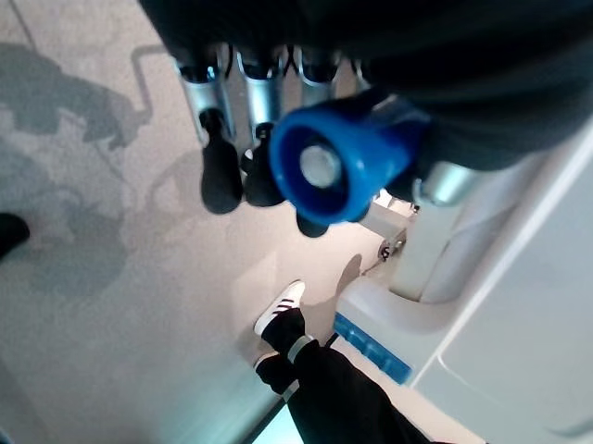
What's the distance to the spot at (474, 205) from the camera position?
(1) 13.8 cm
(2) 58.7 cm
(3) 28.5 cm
3
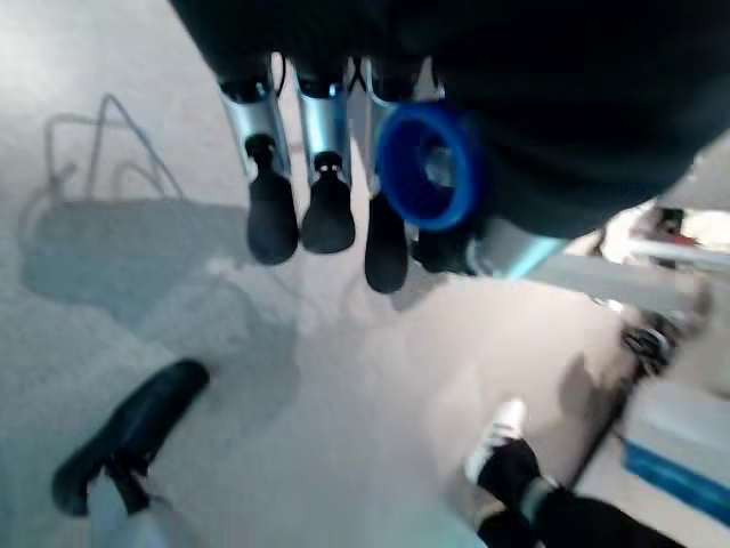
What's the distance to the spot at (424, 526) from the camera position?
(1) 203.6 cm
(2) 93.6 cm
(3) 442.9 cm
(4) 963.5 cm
2
